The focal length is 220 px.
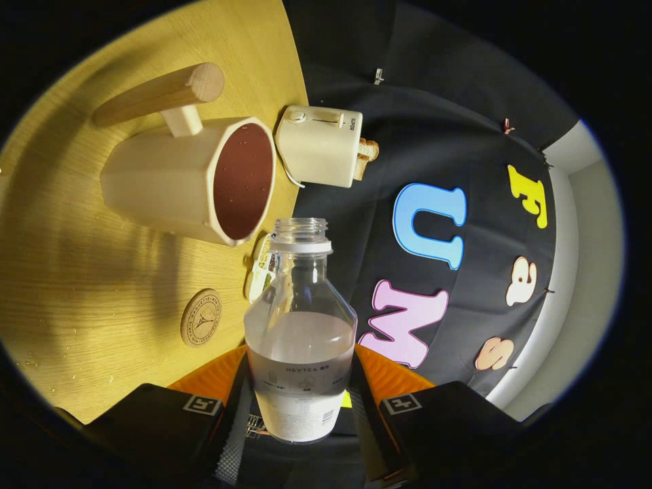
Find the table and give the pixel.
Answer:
(68,285)

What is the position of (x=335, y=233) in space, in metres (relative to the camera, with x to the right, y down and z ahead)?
(0.030, -0.040, 0.728)

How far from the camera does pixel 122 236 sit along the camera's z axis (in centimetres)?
11.6

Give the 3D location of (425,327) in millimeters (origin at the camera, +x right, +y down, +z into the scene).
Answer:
(368, 337, 698)

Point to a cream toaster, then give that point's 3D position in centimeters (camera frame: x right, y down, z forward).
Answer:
(320, 145), at (-0.5, -20.3, 36.0)

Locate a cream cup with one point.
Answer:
(184,180)

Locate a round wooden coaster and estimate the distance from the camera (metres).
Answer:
(201, 317), 0.227 metres

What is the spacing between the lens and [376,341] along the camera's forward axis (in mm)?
695

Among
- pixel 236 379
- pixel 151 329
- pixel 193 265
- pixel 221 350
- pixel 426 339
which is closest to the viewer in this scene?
pixel 236 379

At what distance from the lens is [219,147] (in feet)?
0.209

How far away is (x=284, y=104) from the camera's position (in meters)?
0.372

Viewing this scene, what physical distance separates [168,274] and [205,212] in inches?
6.26

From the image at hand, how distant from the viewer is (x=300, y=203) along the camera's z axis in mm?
737

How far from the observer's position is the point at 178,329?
0.612ft

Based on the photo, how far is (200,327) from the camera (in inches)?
8.83

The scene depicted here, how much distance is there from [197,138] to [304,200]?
0.685m

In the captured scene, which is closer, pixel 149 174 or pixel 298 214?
pixel 149 174

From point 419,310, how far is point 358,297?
0.766ft

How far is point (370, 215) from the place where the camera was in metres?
0.734

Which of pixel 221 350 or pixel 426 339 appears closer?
pixel 221 350

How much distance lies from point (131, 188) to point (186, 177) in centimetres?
4.3
